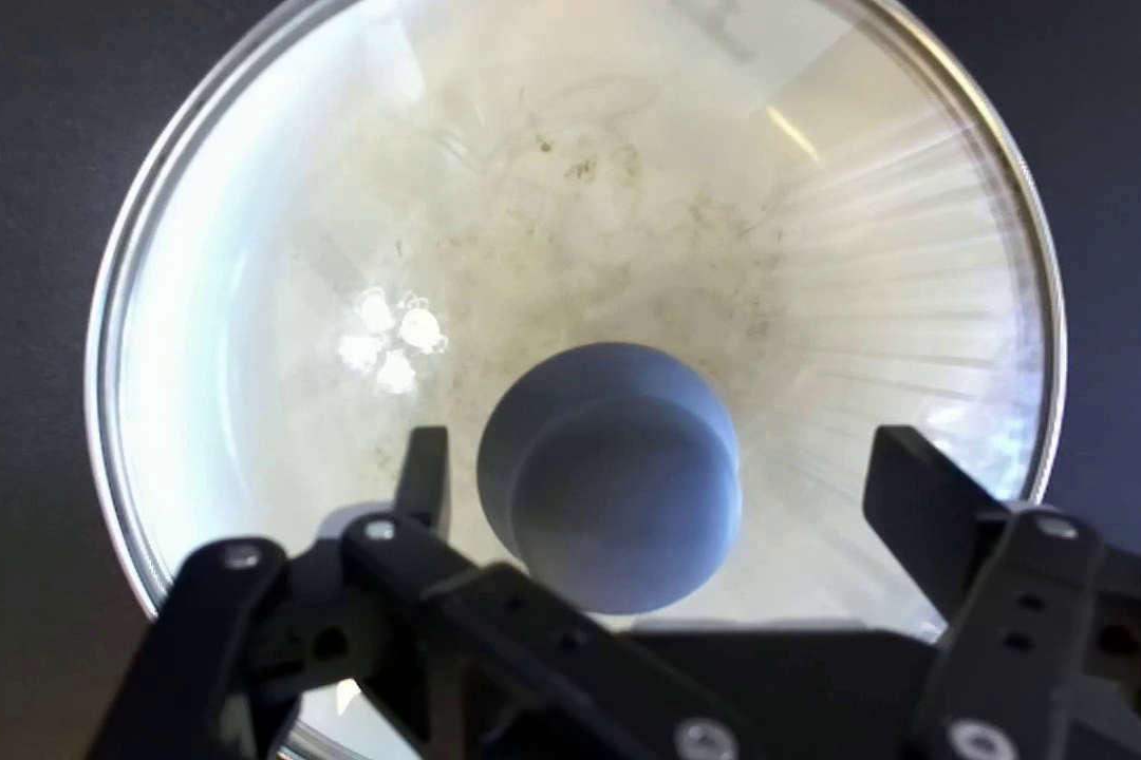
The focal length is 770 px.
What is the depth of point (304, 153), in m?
0.250
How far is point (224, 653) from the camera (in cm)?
9.1
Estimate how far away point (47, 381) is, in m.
0.280
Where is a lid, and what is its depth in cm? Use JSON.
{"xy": [467, 186], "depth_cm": 26.8}
